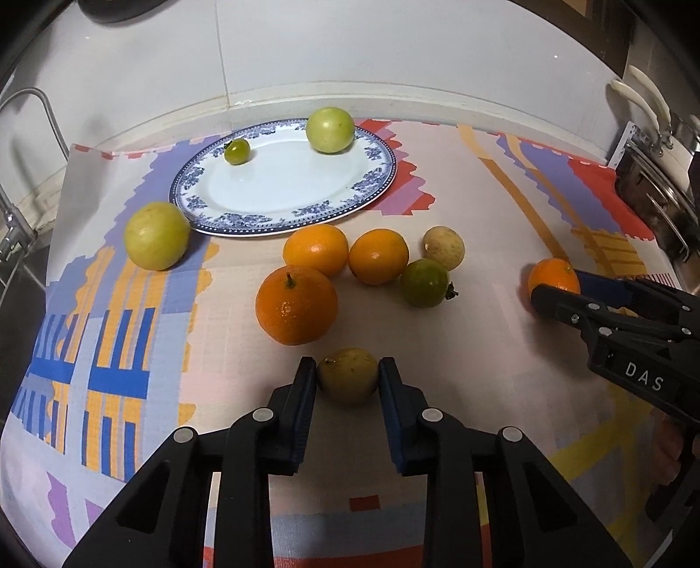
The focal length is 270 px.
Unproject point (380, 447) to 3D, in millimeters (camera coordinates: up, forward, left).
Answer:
(-70, 110, -16)

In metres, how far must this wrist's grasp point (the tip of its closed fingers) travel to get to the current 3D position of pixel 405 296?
0.050

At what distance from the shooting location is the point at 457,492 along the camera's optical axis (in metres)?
0.046

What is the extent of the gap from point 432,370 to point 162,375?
0.151 meters

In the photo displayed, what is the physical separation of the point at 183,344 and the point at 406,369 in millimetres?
127

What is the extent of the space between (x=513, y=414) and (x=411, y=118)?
352 millimetres

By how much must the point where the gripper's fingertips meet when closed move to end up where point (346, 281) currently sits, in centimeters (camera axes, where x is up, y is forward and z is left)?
(4.4, 3.1, 0.0)

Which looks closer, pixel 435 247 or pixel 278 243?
pixel 435 247

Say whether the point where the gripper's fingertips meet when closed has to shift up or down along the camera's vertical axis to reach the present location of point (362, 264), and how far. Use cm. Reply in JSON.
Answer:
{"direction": "up", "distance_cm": 5.2}

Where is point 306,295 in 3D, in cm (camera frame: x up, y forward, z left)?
(0.1, 11.7, 1.8)

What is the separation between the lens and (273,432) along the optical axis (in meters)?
0.073

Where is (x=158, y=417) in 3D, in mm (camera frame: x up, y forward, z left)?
(-66, 110, 103)

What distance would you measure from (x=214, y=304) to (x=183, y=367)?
44 mm

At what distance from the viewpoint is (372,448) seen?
0.362 feet

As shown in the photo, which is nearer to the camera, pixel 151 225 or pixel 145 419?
pixel 145 419

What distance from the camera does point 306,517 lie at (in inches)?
3.54

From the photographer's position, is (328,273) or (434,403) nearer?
(434,403)

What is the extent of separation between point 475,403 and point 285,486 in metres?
0.103

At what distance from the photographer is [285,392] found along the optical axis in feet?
0.312

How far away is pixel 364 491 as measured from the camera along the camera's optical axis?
0.322ft

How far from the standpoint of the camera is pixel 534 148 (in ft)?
0.997

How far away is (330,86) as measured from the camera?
0.263 m

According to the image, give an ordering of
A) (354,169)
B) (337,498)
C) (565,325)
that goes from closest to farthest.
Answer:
(337,498)
(565,325)
(354,169)

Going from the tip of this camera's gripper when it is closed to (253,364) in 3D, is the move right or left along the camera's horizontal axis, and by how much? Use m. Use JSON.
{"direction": "left", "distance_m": 0.049}

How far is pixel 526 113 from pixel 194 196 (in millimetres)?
476

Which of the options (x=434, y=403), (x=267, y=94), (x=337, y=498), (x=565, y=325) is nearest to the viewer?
(x=337, y=498)

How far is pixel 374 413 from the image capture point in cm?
12.0
